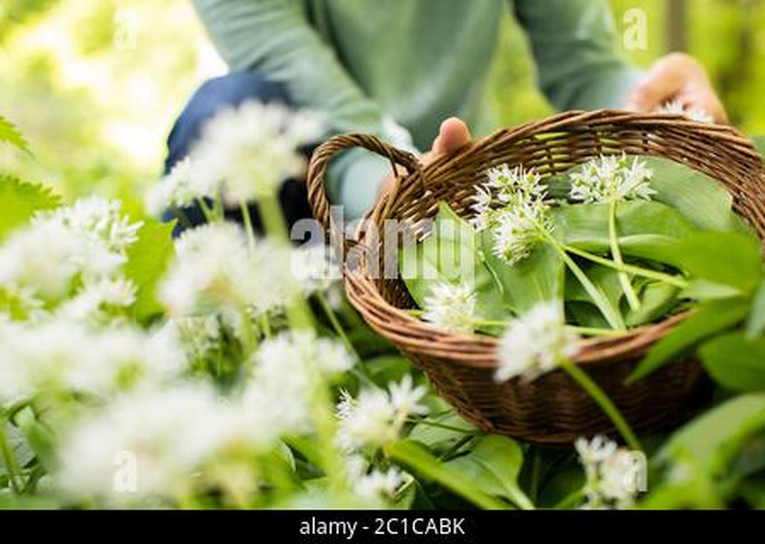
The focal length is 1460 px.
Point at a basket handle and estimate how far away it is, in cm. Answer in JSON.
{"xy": [335, 148], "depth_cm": 118.8}
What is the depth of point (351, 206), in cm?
156.6
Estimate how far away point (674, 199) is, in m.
1.21
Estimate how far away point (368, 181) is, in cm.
154.2
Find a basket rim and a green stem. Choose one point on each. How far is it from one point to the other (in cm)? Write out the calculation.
Basket rim: at (487, 345), depth ≈ 98.1 cm
Green stem: at (283, 237), depth ≈ 93.9 cm
Difference in the image plane ≈ 15.2 cm
Depth difference = 98.1 - 93.9 = 4.2 cm
Total distance = √(difference in the image plane² + depth difference²) = √(15.2² + 4.2²) = 15.8 cm
